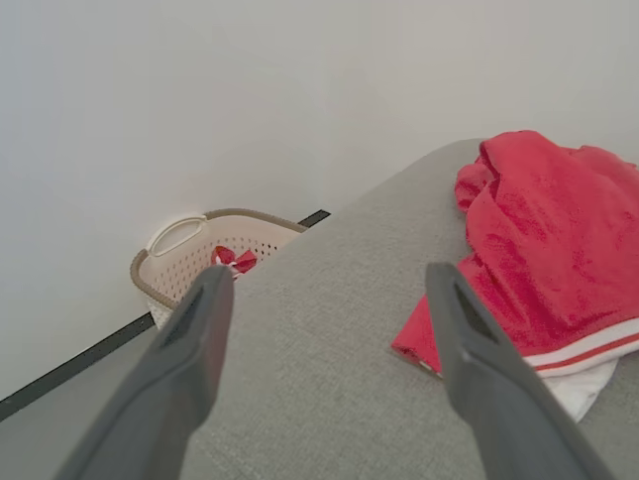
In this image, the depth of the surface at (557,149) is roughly 32.7 centimeters.
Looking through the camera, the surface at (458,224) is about 40.5 centimeters away.
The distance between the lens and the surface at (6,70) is 55.5 centimeters.
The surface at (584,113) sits 65.1 centimeters from the camera.
